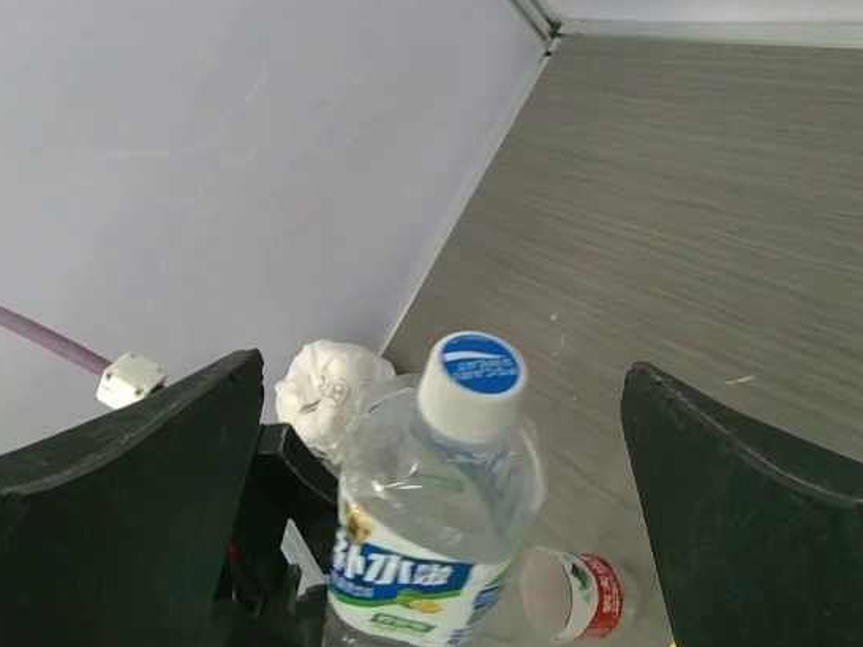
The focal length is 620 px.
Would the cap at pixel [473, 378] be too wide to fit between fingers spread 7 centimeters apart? No.
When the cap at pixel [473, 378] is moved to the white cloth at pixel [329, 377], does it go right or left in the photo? Left.
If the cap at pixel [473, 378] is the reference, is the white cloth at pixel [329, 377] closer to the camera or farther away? Farther.
